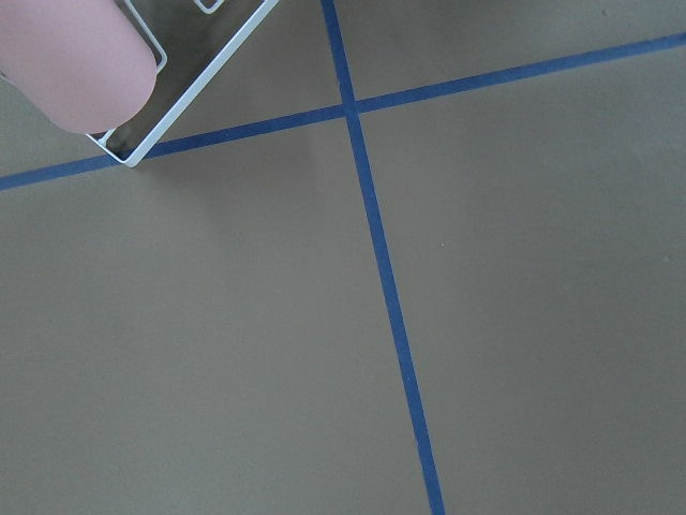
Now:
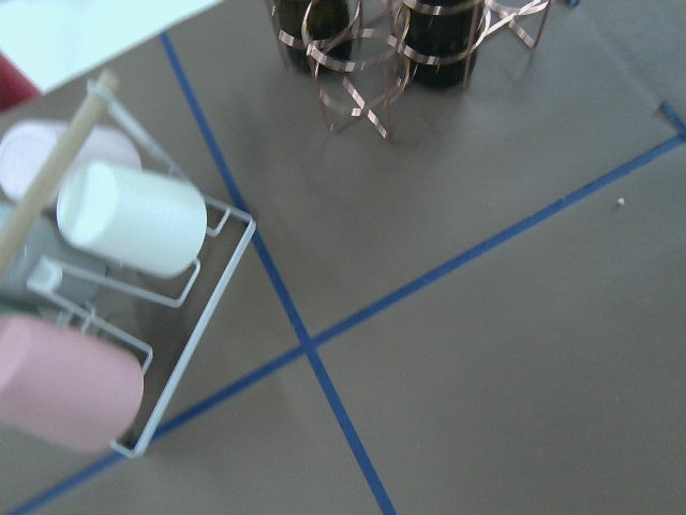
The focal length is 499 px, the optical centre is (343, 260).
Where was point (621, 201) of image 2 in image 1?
out of view
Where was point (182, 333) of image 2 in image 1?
[207, 48]
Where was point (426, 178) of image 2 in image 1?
out of view
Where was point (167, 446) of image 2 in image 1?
[164, 168]
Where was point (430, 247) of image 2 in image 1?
[524, 39]
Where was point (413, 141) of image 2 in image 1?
out of view
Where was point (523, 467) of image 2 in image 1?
[539, 299]
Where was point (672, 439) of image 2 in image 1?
out of view
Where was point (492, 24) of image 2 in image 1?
out of view
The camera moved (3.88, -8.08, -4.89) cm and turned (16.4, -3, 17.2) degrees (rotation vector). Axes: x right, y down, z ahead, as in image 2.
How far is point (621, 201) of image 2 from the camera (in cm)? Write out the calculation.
Match in image 1: out of view, so can't triangulate
Estimated depth ≈ 45.2 cm
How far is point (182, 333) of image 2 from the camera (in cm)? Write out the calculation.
Match in image 1: (207, 48)
Lens distortion: small
Corrected for the turn = (207, 48) rotated by (-16.4, 3, -17.2) degrees = (210, 243)
Parallax in y = 243 - 333 = -90 px
Pixels from centre = 243 - 260 = -17 px
Depth = (focal length * move down - pixels from centre * move ahead) / parallax = (499 * (-8.08) - (-17) * (-4.89)) / (-90) = (-4031.92 - 83.13) / (-90) = -4115.05 / (-90) = 45.7 cm
